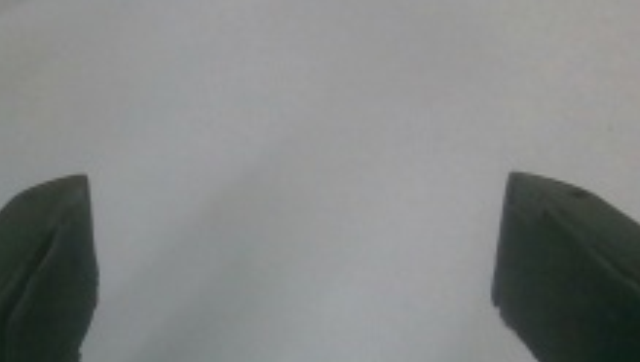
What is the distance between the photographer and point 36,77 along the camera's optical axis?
0.17m

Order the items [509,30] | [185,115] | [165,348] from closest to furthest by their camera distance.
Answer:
[165,348] < [185,115] < [509,30]

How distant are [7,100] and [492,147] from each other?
5.79 inches

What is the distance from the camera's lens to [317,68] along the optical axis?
205mm

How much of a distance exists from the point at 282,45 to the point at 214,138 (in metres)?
0.04

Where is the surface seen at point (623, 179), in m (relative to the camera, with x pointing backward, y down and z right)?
(-0.216, 0.000, 0.095)

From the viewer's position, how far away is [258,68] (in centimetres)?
19.9

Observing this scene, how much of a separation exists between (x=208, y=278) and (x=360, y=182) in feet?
0.18

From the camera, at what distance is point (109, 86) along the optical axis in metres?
0.18

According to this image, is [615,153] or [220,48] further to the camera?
[615,153]

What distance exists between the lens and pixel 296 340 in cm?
15.9

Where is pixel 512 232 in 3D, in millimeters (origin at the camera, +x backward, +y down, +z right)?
(-99, 8, 28)

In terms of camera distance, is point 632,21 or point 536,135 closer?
point 536,135

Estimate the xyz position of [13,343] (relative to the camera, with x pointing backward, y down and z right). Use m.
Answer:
(-0.066, 0.018, -0.034)

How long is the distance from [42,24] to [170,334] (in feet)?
0.34

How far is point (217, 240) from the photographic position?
0.17m

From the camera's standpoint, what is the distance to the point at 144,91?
0.599 ft

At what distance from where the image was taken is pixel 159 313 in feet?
0.50

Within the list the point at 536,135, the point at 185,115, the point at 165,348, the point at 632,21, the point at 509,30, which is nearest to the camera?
the point at 165,348

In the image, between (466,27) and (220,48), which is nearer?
(220,48)

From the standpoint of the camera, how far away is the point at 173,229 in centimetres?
16.4

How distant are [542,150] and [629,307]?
0.469 ft

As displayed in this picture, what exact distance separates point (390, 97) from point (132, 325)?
0.353 feet
